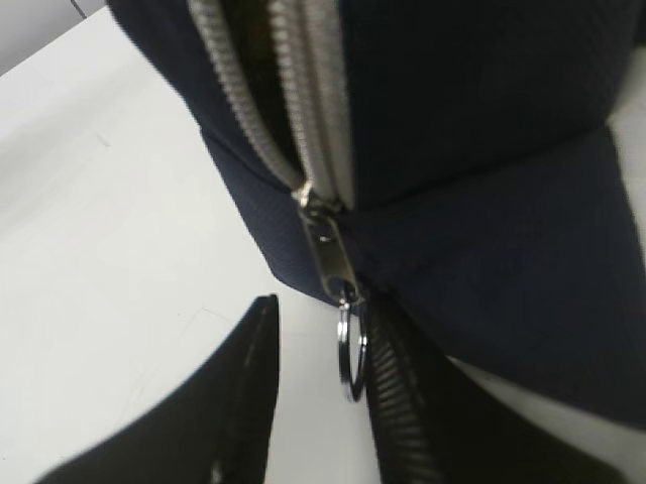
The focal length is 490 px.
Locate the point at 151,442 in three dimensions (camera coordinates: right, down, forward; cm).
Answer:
(-2.2, 2.8, 6.4)

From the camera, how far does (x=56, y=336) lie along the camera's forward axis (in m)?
0.25

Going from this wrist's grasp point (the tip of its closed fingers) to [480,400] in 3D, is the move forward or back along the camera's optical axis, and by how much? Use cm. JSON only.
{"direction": "back", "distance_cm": 4.6}

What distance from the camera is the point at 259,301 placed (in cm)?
11.1

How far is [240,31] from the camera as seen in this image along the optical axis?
72 mm

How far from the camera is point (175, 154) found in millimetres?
327

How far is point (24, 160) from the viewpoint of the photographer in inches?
15.82

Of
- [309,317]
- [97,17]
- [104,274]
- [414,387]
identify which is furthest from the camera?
[97,17]

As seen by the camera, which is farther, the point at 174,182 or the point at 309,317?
the point at 174,182

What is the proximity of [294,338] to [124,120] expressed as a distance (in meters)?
0.27

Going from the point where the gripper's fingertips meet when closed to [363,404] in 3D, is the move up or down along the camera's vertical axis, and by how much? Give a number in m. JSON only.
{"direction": "down", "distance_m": 0.037}

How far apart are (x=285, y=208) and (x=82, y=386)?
166 millimetres

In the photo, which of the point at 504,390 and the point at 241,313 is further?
the point at 241,313

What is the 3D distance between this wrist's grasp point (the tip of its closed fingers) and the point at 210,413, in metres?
0.05

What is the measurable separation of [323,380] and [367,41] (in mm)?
142

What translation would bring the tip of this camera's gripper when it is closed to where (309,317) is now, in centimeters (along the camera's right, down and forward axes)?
(-0.5, 1.3, 8.1)

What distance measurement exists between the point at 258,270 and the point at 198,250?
0.04m

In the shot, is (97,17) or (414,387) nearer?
(414,387)

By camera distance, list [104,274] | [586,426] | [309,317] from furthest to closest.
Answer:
[104,274], [309,317], [586,426]

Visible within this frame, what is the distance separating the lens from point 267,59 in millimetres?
74

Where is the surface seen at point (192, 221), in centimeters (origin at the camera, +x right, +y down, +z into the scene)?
(-7.3, -0.1, 27.3)

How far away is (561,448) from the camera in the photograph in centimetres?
6.3

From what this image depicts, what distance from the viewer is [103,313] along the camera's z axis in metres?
0.25

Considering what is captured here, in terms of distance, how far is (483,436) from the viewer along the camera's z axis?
65 millimetres

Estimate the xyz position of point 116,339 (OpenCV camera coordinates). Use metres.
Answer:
(-0.098, 0.055, 0.233)

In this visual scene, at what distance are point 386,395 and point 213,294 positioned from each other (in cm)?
14.9

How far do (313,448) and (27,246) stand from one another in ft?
0.80
